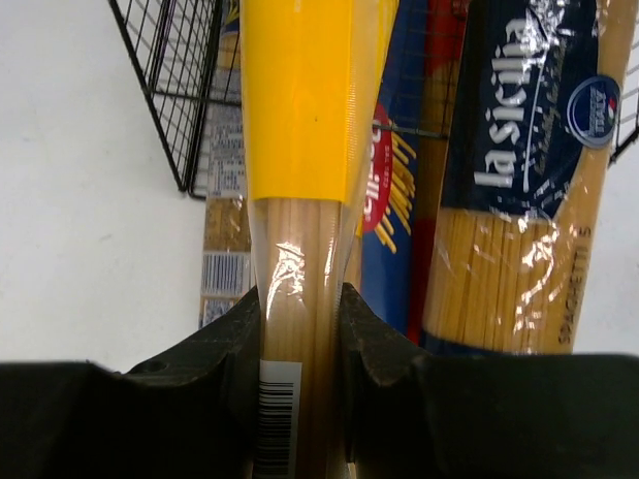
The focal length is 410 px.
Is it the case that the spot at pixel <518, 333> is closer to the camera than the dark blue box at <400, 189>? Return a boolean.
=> true
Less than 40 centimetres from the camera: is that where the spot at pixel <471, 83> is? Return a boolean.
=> true
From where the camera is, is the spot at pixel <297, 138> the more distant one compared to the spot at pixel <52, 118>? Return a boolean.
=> false
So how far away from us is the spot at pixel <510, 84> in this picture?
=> 18.2 centimetres
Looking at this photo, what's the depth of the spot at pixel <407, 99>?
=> 25.5 centimetres
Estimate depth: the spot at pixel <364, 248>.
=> 23.7 centimetres
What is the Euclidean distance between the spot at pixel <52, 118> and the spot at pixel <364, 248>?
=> 26.1 centimetres
